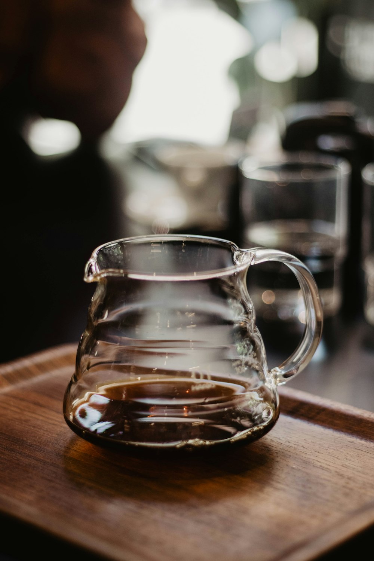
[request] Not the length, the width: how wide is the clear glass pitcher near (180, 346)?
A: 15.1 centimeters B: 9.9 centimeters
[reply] A: 15.1 centimeters
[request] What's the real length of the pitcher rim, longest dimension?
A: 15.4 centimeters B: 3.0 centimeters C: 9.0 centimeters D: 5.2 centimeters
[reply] C: 9.0 centimeters
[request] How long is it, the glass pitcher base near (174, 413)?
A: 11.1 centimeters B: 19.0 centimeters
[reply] A: 11.1 centimeters
